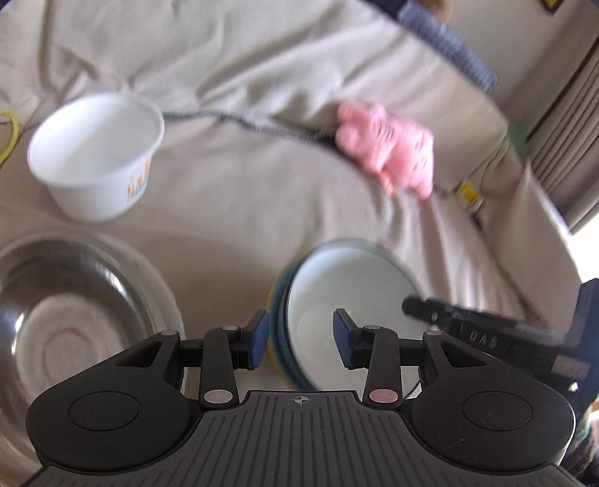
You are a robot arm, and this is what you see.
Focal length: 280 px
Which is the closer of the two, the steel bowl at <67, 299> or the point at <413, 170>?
The steel bowl at <67, 299> is the nearer one.

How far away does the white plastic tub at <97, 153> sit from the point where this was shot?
It's about 234 mm away.

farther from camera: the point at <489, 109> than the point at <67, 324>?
Yes.

